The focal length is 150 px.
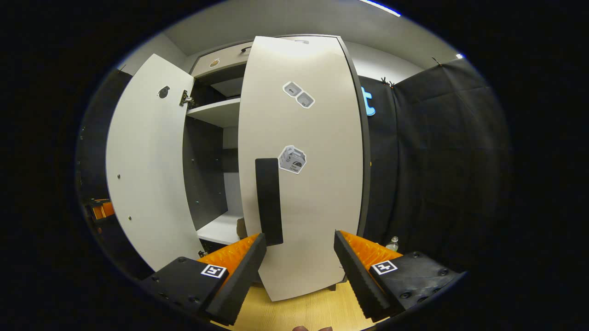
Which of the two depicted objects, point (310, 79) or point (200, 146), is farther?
point (200, 146)

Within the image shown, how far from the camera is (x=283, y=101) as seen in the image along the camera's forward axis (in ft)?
0.939

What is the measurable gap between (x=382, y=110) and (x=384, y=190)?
0.724 meters

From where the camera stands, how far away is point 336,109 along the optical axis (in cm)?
29.6

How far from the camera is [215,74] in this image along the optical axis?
1.082 ft

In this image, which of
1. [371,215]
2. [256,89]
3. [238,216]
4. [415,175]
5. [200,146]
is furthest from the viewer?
[371,215]

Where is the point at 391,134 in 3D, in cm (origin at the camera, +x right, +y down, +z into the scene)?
(75.8, -31.0, 95.4)

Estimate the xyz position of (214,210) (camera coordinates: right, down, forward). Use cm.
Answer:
(-33.8, 19.5, 52.7)

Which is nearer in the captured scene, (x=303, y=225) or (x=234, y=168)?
(x=303, y=225)

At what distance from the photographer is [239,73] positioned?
14.47 inches

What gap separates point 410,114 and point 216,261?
1.293 meters

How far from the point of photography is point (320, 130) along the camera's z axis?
297mm

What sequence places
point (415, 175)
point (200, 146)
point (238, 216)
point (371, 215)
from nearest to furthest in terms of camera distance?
point (200, 146) < point (238, 216) < point (415, 175) < point (371, 215)

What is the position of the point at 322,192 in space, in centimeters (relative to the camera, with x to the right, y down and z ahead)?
(5.8, 5.7, 30.8)

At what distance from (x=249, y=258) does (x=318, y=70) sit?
414 millimetres

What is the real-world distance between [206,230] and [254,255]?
17.50 inches

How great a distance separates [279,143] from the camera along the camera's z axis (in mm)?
293

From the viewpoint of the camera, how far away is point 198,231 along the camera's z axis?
384 mm

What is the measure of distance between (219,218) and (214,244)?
0.135 m

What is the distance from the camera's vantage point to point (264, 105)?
11.17 inches

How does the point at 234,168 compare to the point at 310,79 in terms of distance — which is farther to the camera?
the point at 234,168

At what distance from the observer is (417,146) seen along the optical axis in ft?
2.527

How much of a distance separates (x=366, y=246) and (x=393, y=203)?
1.205 m
